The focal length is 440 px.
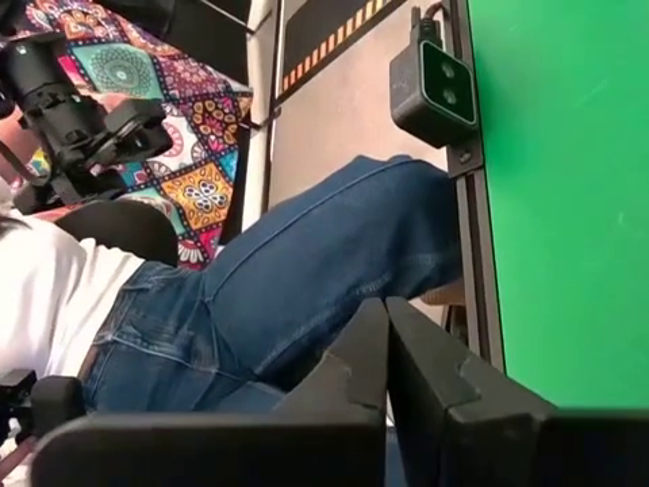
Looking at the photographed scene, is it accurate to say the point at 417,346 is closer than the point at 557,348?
Yes

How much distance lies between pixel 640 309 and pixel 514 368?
6.3cm

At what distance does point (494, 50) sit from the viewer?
0.877 ft

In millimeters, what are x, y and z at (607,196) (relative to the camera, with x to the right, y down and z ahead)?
(131, -22, 195)

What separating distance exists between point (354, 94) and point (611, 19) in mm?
1648

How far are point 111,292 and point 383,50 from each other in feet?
4.761

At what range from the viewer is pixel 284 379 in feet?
2.155

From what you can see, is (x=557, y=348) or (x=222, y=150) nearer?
(x=557, y=348)

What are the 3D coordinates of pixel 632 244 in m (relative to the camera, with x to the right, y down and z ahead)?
(0.134, 0.000, 0.182)

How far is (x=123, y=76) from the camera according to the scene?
203.4cm

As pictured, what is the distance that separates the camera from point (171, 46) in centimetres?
226.9

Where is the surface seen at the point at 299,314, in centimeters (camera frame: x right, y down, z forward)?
(-3.2, 9.2, 56.8)

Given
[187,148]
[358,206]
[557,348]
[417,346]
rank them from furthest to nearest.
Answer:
1. [187,148]
2. [358,206]
3. [557,348]
4. [417,346]

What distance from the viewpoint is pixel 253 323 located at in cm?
60.0

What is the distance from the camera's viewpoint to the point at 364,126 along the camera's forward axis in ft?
5.503

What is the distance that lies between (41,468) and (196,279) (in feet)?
2.206

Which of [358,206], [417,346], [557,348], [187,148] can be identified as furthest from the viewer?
[187,148]

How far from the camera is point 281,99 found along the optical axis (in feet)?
7.643

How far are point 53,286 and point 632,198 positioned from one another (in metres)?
0.648

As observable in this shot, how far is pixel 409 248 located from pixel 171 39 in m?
2.296

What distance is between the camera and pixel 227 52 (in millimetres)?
2559

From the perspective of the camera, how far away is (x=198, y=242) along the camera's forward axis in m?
1.974

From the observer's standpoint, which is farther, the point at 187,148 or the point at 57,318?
the point at 187,148
